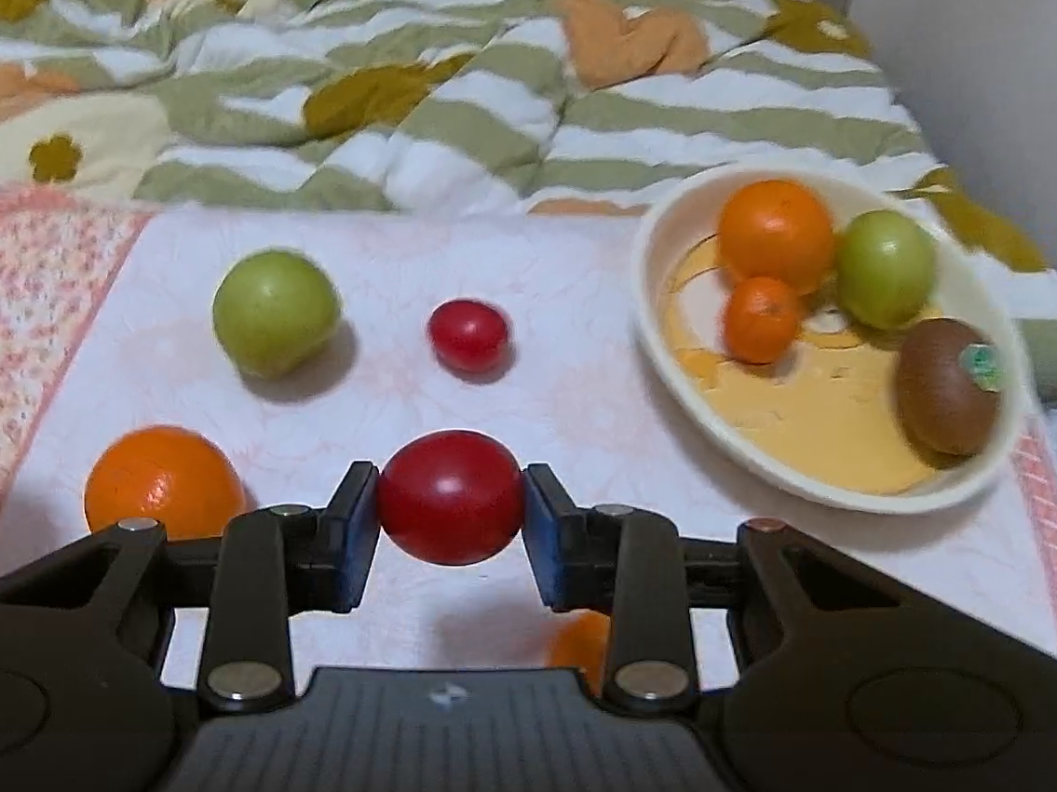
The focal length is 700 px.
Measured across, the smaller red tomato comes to 3 cm.
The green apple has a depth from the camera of 27 cm.
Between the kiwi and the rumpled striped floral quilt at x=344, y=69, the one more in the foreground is the kiwi.
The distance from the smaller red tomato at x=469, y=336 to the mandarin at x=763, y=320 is 12 cm.
